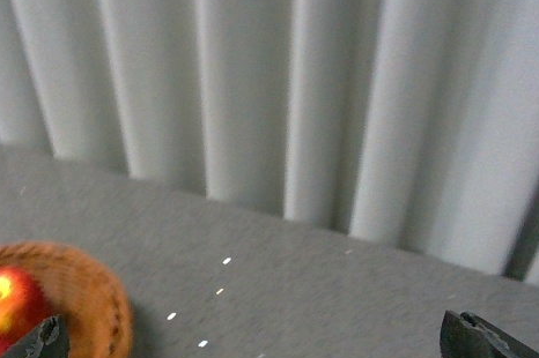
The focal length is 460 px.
Q: camera to the basket seen at (81, 289) distance pls
A: about 39.7 cm
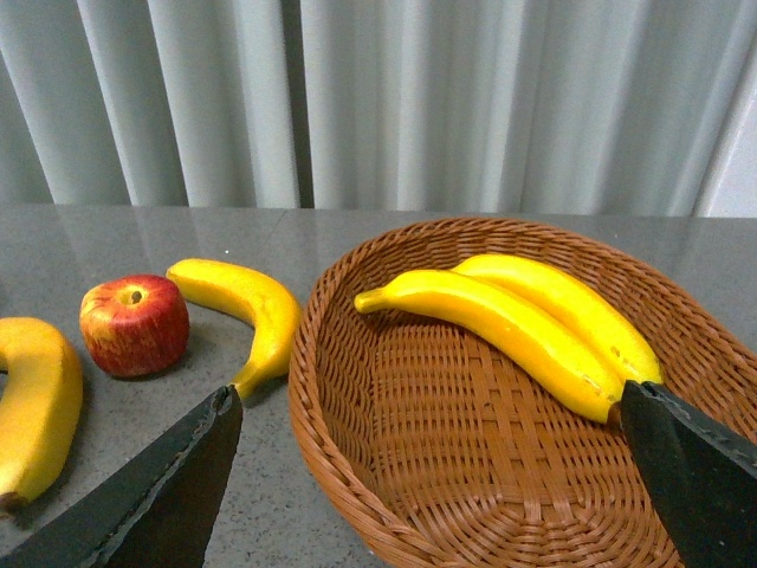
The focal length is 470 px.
Q: camera to the banana seen at (40, 405) distance pls
A: about 27.2 cm
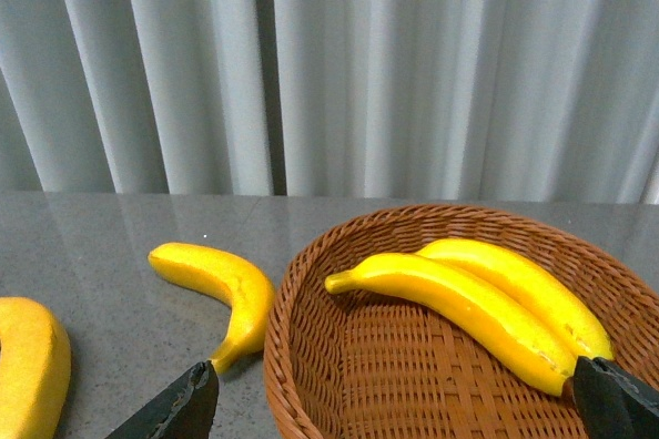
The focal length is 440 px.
Q: camera to the banana seen at (31, 377) distance pls
A: about 27.4 cm
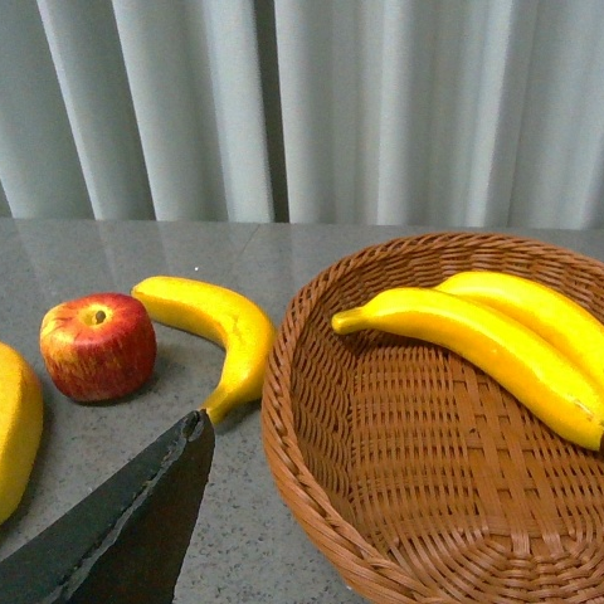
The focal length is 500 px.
Q: camera to the basket seen at (422, 478) distance pls
A: about 27.4 cm
